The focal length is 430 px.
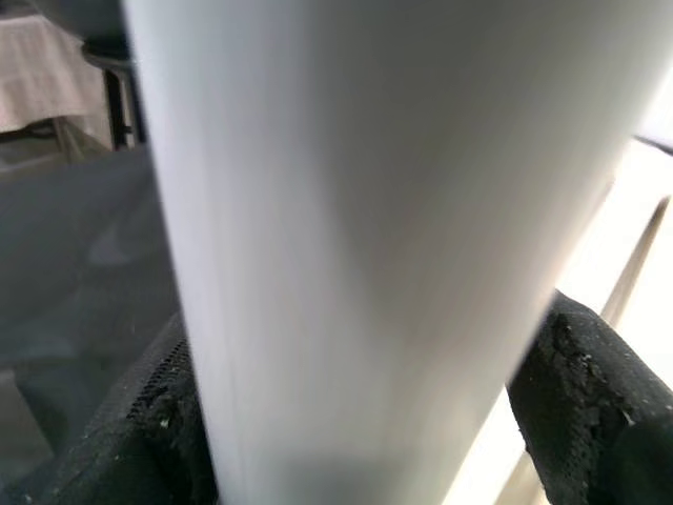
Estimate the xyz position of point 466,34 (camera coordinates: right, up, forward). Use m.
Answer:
(0.013, 0.021, 0.042)

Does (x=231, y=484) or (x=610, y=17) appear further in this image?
(x=231, y=484)

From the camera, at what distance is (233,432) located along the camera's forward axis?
6.3 centimetres

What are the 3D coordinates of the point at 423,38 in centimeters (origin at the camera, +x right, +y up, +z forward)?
(0.9, 2.1, 4.2)

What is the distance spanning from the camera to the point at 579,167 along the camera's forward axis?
2.06 inches

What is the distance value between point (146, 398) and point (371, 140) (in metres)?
0.048

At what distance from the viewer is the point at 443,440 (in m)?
0.065

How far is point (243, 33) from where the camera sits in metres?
0.044

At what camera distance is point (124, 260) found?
0.906 ft

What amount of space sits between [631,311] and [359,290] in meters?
0.258

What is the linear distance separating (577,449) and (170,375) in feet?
0.202

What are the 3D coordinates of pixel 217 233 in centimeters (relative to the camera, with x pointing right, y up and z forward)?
(-1.5, 0.2, 5.5)

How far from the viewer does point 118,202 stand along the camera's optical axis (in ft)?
1.056

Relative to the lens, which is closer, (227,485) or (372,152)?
(372,152)

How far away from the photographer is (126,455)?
0.056m

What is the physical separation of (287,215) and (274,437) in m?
0.033

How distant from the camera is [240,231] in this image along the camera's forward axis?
5.3 centimetres

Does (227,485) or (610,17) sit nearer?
(610,17)

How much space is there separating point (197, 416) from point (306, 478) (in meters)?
0.019

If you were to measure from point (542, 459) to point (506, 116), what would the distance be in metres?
0.057

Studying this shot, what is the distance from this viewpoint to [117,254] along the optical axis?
279 mm
